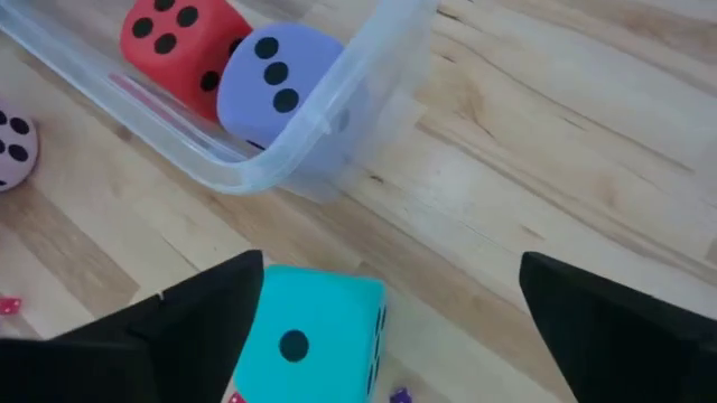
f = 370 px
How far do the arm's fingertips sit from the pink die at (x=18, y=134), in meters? 0.415 m
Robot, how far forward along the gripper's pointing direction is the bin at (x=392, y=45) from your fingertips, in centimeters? 7.5 cm
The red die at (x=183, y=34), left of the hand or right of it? left
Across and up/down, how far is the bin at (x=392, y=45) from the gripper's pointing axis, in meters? right 0.004 m and up 0.064 m
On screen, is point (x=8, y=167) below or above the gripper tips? above
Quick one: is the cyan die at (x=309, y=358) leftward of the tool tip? yes
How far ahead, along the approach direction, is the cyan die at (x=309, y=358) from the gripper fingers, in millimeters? 58 mm
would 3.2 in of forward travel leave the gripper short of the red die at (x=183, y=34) yes
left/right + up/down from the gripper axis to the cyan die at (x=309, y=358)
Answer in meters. left 0.037 m and down 0.092 m
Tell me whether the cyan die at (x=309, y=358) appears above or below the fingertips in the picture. below
